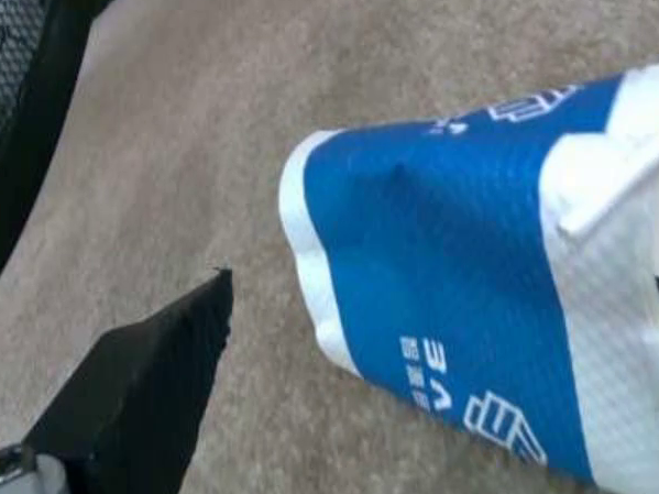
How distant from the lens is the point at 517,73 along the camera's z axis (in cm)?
24.1

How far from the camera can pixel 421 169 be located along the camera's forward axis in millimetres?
141

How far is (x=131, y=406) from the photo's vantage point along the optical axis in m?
0.09

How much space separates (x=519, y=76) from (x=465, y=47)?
46mm

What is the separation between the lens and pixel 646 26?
204 mm

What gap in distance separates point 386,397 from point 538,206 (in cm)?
9.8

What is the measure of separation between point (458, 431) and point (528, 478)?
2.8cm

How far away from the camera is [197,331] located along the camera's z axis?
0.374 feet

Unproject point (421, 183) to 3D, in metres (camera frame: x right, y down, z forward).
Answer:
(0.025, -0.013, 0.142)

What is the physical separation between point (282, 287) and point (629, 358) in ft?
0.61

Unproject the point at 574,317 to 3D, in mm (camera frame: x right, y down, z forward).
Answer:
(57, 12, 118)

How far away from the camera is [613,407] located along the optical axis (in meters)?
0.12

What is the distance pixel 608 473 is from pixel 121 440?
10.8 centimetres

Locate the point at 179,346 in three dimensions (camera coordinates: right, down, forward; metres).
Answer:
(-0.028, 0.014, 0.105)

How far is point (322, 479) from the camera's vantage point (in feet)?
0.64

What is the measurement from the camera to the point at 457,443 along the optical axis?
168 millimetres

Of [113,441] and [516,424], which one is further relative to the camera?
[516,424]

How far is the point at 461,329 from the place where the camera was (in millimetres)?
145
